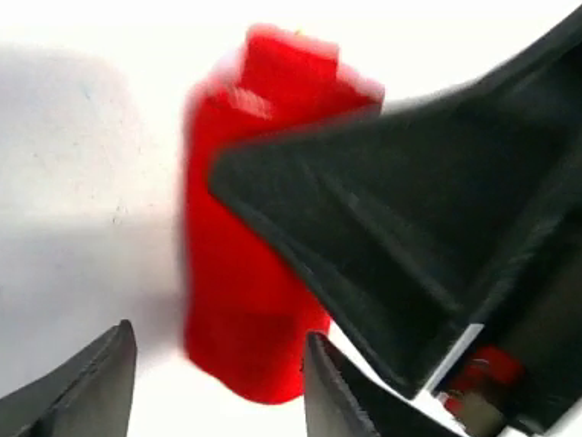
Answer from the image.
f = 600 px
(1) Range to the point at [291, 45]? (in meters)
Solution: Maybe 0.144 m.
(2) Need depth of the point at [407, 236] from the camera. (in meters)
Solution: It's about 0.125 m away.
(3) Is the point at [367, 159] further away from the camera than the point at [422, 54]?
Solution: no
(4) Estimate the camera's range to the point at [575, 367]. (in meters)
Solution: 0.100 m.
